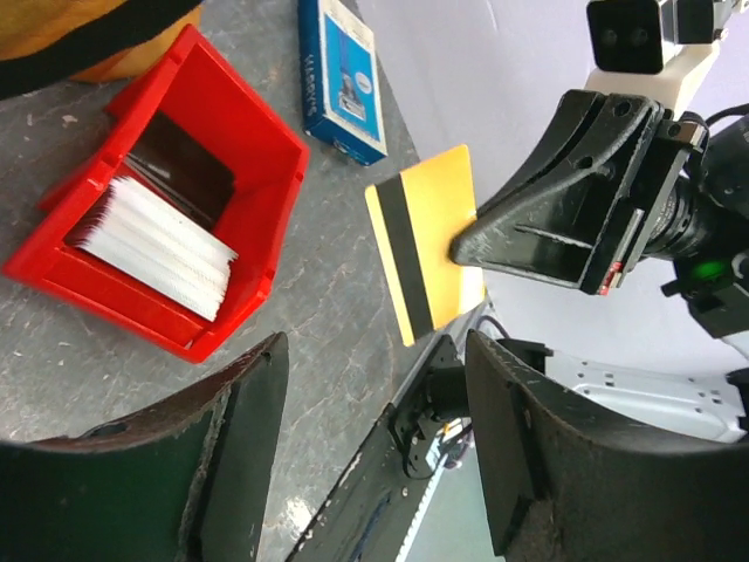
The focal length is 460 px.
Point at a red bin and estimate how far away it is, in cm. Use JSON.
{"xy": [193, 87], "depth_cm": 32.5}
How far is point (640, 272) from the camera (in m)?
0.707
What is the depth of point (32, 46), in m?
0.234
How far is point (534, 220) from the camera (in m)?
0.231
